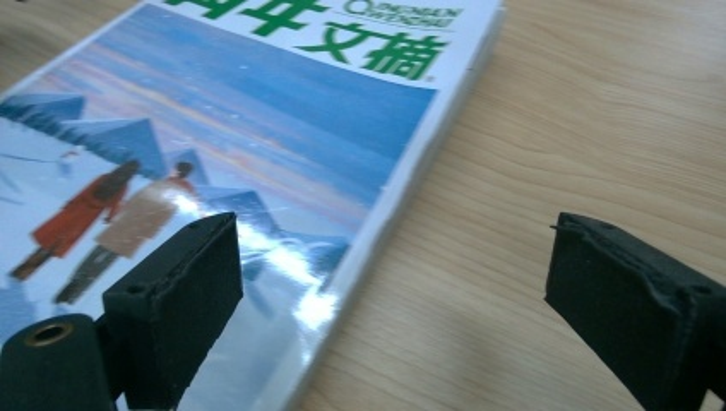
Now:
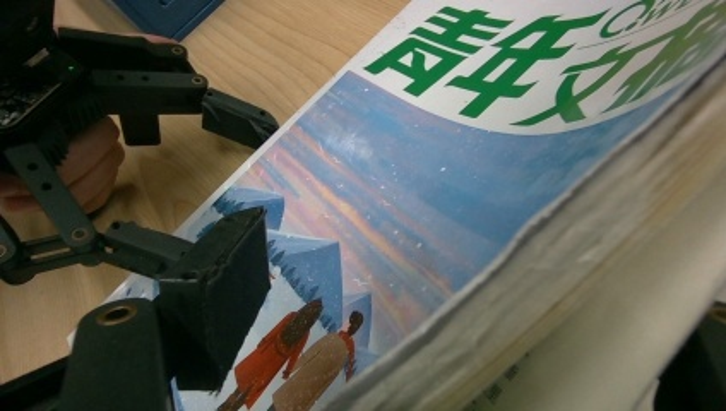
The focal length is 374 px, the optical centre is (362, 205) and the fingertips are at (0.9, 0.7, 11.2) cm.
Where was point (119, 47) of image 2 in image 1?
out of view
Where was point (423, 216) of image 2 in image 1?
[233, 97]
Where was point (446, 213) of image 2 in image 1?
[254, 96]
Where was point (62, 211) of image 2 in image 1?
out of view
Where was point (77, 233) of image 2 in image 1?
out of view
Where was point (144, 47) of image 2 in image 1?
out of view
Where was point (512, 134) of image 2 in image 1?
[297, 53]
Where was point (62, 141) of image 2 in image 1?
out of view
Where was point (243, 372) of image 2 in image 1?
[46, 233]
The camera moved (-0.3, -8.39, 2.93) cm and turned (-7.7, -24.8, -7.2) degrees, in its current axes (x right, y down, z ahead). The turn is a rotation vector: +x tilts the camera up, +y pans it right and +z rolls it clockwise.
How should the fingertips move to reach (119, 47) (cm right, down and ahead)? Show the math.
In image 1: out of view, so can't triangulate
Estimated depth ≈ 18.1 cm
Right of the camera ≈ -11.9 cm
Down from the camera ≈ -7.8 cm
Offset = (right, down, depth) − fingertips = (-11.9, -7.8, 18.1) − (0.9, 0.7, 11.2) = (-12.8, -8.5, 6.9) cm
If I closed now, would that point be between the fingertips? no
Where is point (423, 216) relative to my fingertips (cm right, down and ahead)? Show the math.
In image 1: (233, 97)
Lens distortion: small
With the camera's turn undone = (233, 97) rotated by (7.7, 24.8, 7.2) degrees = (415, 40)
Shift in y = 40 − 216 = -176 px
Pixels from centre = 40 − 205 = -165 px
Depth = (focal length × move down − pixels from centre × move ahead) ÷ shift = (374 × (-8.39) − (-165) × 2.93) ÷ (-176) = (-3137.86 − (-483.45)) ÷ (-176) = -2654.41 ÷ (-176) = 15.1 cm
Right of the camera = (x − centre x) × depth ÷ focal length = (423 − 362) × 15.1 ÷ 374 = 2.5 cm
Down from the camera = (y − centre y) × depth ÷ focal length = (216 − 205) × 15.1 ÷ 374 = 0.4 cm
Offset = (right, down, depth) − fingertips = (2.5, 0.4, 15.1) − (0.9, 0.7, 11.2) = (1.6, -0.3, 3.9) cm
If I closed now, would that point be between the fingertips? no
